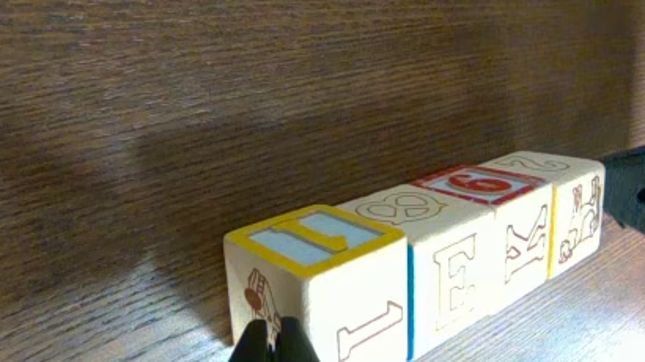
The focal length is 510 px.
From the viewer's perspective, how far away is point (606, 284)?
0.265m

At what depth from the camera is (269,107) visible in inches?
4.63

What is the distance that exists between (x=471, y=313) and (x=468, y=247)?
1.8 centimetres

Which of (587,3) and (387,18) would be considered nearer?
(387,18)

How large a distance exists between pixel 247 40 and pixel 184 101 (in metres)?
0.020

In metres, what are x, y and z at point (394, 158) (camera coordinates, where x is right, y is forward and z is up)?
(0.020, 0.148, 0.007)

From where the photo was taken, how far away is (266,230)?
4.54 inches

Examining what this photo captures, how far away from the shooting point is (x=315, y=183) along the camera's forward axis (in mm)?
131

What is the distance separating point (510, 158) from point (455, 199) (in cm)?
5.1

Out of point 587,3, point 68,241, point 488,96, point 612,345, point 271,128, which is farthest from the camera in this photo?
point 612,345

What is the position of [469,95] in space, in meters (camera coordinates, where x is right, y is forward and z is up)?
(0.046, 0.166, 0.027)

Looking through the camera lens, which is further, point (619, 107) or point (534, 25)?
point (619, 107)

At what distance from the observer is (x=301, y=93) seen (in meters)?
0.123

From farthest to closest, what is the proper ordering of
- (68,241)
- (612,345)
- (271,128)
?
(612,345)
(271,128)
(68,241)

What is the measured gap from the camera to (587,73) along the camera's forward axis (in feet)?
0.704

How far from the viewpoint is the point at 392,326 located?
0.111 m

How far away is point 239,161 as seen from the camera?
0.377 ft

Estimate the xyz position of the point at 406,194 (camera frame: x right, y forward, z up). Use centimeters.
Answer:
(2.2, 14.1, -0.4)

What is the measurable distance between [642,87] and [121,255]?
251 millimetres

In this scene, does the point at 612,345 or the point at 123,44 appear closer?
the point at 123,44

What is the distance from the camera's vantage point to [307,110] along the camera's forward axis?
0.125 m

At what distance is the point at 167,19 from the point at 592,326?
25.3cm
